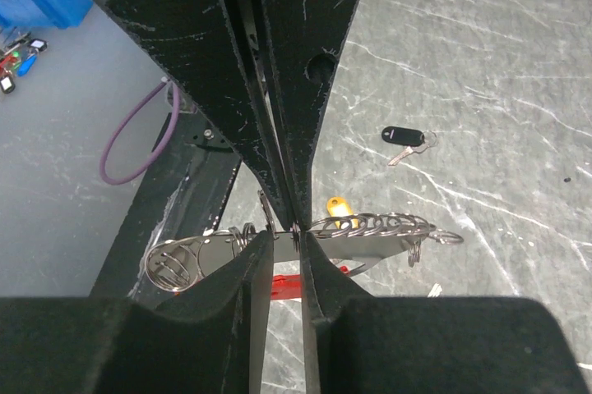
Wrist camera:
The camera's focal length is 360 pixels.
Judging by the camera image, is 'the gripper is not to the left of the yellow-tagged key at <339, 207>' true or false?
false

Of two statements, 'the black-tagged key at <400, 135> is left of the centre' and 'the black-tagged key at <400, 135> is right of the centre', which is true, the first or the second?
the second

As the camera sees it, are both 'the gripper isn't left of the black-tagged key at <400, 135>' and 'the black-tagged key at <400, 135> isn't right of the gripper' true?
no

